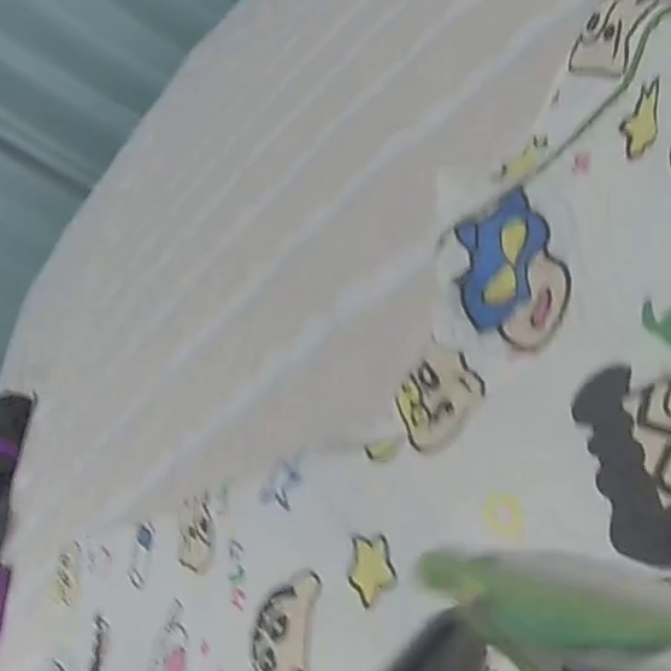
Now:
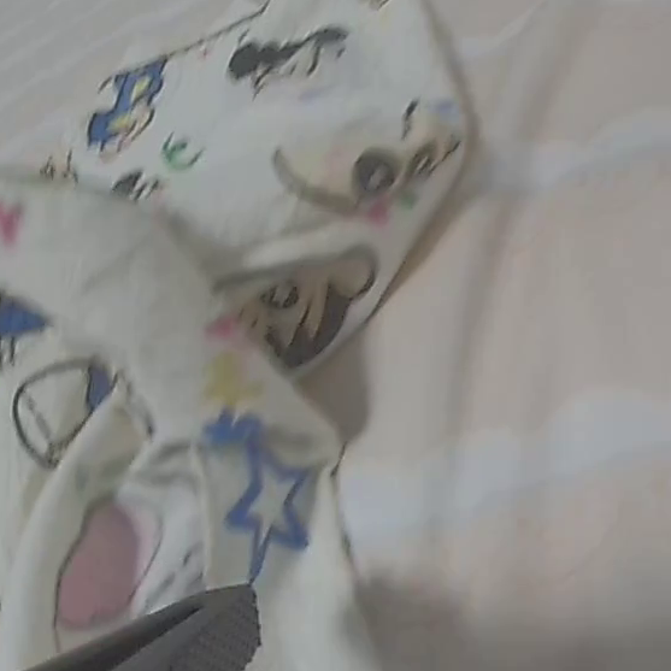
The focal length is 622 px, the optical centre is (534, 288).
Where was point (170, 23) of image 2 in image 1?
[444, 134]
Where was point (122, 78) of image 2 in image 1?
[467, 228]
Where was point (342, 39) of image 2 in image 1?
out of view
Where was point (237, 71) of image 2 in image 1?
out of view
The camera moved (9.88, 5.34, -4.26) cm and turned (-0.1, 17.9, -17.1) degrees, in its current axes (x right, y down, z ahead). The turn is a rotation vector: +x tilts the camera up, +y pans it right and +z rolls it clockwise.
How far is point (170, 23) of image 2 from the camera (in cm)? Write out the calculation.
Same point in image 1: (444, 134)
Lens distortion: too large to triangulate
Estimated depth ≈ 28.7 cm
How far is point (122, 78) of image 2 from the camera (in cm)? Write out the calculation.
Same point in image 1: (467, 228)
Lens distortion: too large to triangulate
Estimated depth ≈ 22.4 cm
